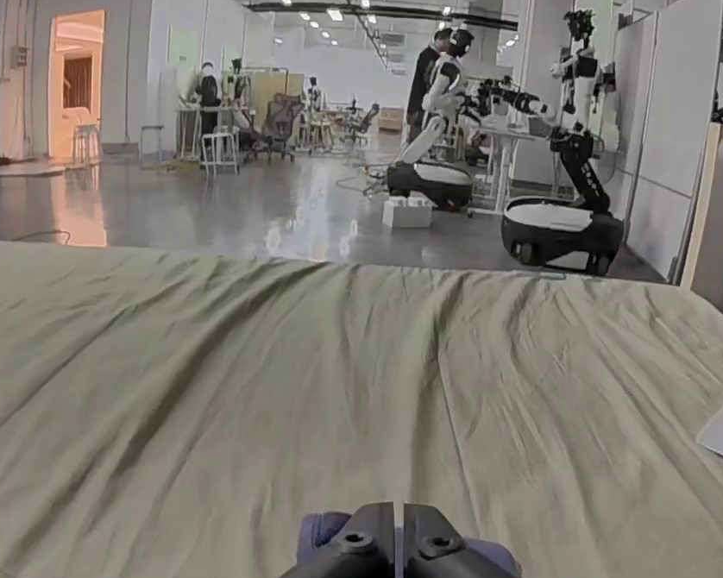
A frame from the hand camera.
Which of the spot at column 317, row 321 and the spot at column 176, row 202 is at the front, depth-wise? Reply in plain English. That's the spot at column 317, row 321.
How far back from the lens is the spot at column 258, row 363? Reply in plain English. Maybe 579 mm.
What's the range from the camera to the spot at column 282, row 203? Reply in plain English. It's 4185 mm away.
Give me the depth of the spot at column 720, row 275. Reply in plain English. The camera is 823 mm from the spot at column 720, row 275.
Camera distance of the spot at column 198, row 20? Reply in plain English. The spot at column 198, row 20 sits about 6598 mm away.
What's the spatial distance between the spot at column 720, row 275 and the spot at column 317, row 321? Reply in plain English. About 807 mm apart.
Say how far the spot at column 176, row 202 is from the spot at column 258, row 363. Reply in plain English. Estimated: 3954 mm.
